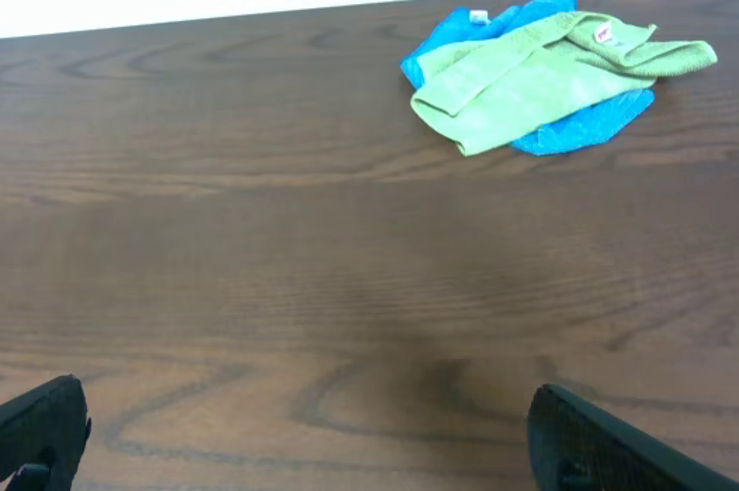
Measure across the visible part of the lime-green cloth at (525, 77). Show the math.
Actual size ≈ 25.8 cm
Endpoints: (418, 114), (649, 36)
Apparent size = √((649 - 418)² + (114 - 36)²) = 244 px
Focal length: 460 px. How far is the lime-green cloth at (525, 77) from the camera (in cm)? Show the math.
Depth = focal length × actual size / apparent size = 460 × 25.8 / 244 = 48.6 cm
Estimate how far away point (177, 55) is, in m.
0.599
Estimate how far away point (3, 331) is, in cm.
37.0
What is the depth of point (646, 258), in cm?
35.8
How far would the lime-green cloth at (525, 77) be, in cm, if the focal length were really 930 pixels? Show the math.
Depth = focal length × actual size / apparent size = 930 × 25.8 / 244 = 98.3 cm
